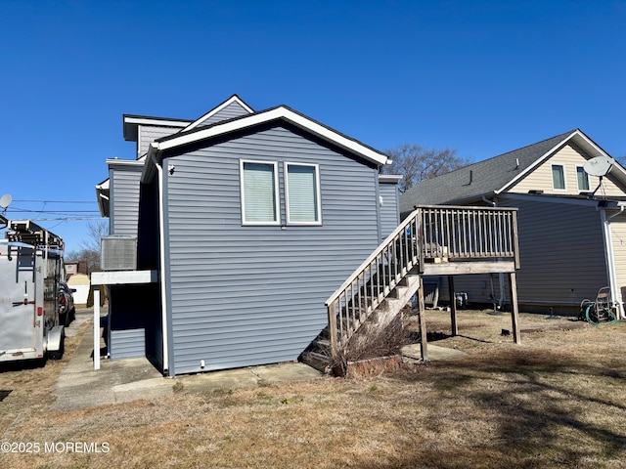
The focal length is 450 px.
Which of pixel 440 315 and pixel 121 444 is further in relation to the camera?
pixel 440 315

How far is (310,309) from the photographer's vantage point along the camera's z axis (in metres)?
8.85

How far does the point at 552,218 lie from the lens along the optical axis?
14492mm

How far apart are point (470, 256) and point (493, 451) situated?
5133 mm

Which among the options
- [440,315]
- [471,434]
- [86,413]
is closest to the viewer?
[471,434]

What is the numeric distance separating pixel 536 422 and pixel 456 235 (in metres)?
5.21

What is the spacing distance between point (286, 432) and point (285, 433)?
0.03m

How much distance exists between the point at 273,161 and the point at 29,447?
19.4ft

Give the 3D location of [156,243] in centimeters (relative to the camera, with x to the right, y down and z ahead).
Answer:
(-340, 20, 966)

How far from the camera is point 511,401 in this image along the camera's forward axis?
5.49 meters

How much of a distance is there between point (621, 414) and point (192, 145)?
743 cm

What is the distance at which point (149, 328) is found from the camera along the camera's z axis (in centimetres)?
1008

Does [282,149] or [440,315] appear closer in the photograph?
[282,149]

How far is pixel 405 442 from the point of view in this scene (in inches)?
171

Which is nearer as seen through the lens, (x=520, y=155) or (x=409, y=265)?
(x=409, y=265)

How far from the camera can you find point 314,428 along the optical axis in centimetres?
480

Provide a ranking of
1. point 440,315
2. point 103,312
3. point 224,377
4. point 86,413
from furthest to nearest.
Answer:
point 103,312 → point 440,315 → point 224,377 → point 86,413

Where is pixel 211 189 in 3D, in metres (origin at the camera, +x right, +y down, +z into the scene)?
(-1.88, -0.84, 8.28)

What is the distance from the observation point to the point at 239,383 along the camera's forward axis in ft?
23.1

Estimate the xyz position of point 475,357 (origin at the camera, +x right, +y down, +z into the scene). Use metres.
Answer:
(3.01, 2.27, 8.23)

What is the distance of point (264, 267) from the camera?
8.53 m

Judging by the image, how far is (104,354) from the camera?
1040 centimetres

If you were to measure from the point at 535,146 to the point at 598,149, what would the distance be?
2.24 meters
